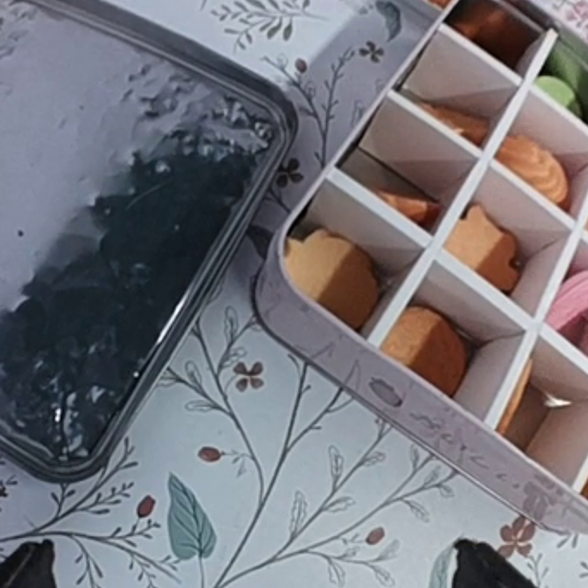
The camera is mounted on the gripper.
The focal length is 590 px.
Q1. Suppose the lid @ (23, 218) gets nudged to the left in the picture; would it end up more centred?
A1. no

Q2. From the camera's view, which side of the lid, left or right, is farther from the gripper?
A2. left

